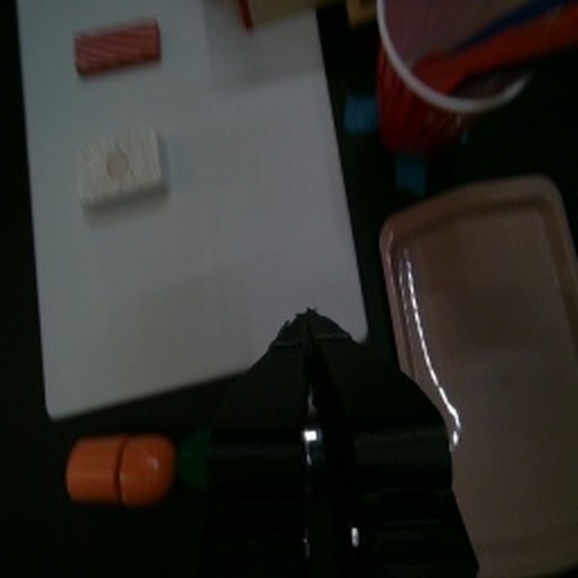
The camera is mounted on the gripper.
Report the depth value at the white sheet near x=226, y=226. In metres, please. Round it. 0.30 m
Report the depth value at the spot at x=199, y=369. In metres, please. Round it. 0.29 m
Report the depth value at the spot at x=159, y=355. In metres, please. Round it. 0.29 m
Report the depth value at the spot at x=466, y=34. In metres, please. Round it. 0.24 m
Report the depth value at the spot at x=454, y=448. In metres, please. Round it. 0.27 m
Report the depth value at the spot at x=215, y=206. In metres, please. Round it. 0.30 m
